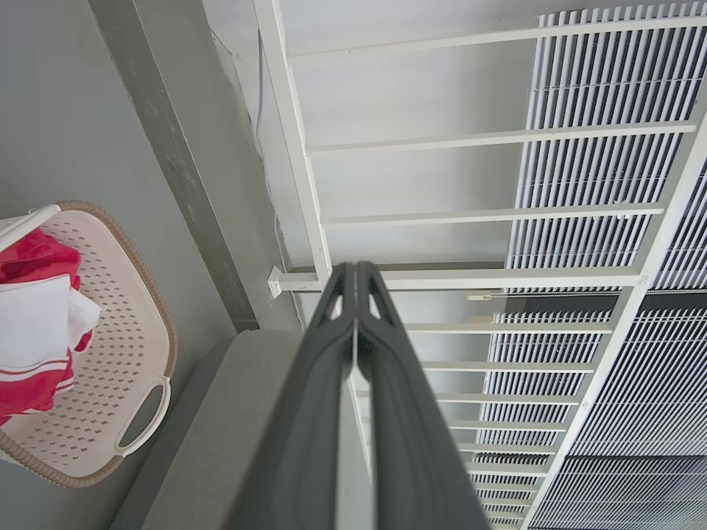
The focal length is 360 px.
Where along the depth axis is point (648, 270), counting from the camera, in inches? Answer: About 35.4 inches
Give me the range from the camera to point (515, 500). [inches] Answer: About 65.2 inches
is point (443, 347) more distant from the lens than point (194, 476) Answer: Yep
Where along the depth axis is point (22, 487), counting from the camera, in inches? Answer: About 16.3 inches
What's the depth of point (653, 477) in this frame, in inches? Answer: About 60.6 inches
